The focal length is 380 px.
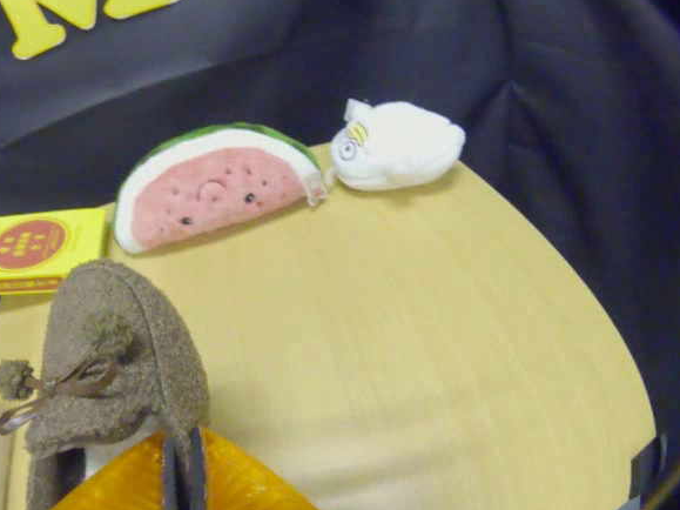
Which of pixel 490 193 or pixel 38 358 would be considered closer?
pixel 38 358

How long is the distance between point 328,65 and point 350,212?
40.8 centimetres

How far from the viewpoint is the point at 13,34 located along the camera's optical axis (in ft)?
1.287

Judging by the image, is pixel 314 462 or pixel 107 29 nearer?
pixel 314 462

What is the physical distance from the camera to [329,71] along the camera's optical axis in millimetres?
728

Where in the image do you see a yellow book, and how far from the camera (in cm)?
(25, 249), 41.4 cm

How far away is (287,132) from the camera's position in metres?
0.788

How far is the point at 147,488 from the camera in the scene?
0.082 meters

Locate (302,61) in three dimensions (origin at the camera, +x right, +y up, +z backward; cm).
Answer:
(-4.1, 45.7, -69.3)

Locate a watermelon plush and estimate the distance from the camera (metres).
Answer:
(219,186), 0.478 metres

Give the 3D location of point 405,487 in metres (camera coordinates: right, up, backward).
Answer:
(0.078, -0.215, -0.259)

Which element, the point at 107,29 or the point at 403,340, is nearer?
the point at 403,340

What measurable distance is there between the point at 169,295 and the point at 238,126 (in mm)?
288

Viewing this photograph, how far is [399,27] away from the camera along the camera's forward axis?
70.8cm

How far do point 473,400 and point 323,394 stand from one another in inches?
6.00

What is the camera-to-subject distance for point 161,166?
448 millimetres

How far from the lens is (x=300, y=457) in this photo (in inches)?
11.10

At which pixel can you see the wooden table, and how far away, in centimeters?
[401,364], 36.5 centimeters

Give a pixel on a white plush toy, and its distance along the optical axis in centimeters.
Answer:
(395, 143), 52.4 centimeters

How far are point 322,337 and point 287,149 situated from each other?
29.3cm

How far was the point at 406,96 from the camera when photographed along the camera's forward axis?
0.834 meters

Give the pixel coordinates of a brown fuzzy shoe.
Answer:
[119,364]
